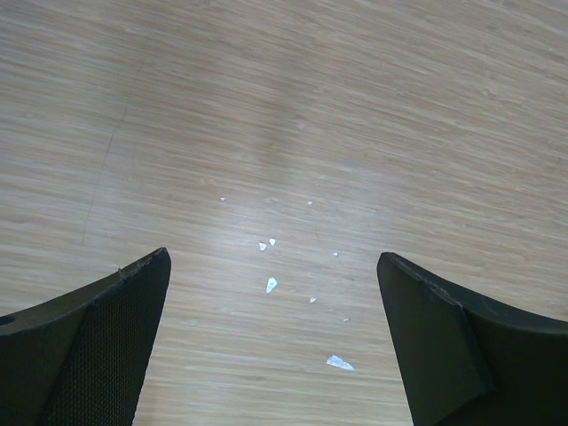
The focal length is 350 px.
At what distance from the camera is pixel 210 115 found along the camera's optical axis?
0.977ft

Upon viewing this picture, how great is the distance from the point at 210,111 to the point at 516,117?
0.980 ft

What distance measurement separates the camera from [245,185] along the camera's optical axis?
31.7cm

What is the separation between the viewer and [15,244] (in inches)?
11.68

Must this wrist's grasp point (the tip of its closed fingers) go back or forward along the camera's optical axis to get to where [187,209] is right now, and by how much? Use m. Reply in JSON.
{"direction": "forward", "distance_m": 0.165}

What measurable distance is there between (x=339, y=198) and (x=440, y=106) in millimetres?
130

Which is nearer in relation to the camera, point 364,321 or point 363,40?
point 363,40

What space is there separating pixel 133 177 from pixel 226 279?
12.5cm

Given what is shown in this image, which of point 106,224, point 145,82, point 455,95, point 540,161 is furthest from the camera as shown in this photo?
point 540,161

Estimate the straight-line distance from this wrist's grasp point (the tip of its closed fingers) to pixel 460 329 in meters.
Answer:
0.080

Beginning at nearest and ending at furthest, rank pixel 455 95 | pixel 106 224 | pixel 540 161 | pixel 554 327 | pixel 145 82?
pixel 554 327 < pixel 145 82 < pixel 106 224 < pixel 455 95 < pixel 540 161

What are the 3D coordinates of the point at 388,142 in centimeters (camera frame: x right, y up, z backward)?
(9.8, 6.9, -32.9)

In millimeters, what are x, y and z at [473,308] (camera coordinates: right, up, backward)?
(46, -23, -85)

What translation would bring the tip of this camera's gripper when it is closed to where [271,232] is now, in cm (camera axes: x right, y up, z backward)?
(-1.0, 0.2, -18.2)

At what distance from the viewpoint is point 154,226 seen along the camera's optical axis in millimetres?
313

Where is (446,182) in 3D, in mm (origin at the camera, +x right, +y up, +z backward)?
(163, 33, -350)

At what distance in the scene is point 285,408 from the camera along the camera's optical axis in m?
0.384

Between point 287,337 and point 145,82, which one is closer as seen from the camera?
point 145,82

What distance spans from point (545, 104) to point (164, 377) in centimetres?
47.3

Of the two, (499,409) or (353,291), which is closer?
(499,409)

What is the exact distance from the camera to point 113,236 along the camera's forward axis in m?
0.309

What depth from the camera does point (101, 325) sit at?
0.090 m

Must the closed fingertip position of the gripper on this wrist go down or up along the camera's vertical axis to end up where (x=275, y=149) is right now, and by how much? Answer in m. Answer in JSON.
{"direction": "up", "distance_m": 0.077}

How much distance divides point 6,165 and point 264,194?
0.214 metres

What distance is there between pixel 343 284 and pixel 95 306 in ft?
0.971

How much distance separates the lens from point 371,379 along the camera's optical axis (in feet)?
1.292

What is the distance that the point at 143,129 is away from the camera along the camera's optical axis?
292 millimetres
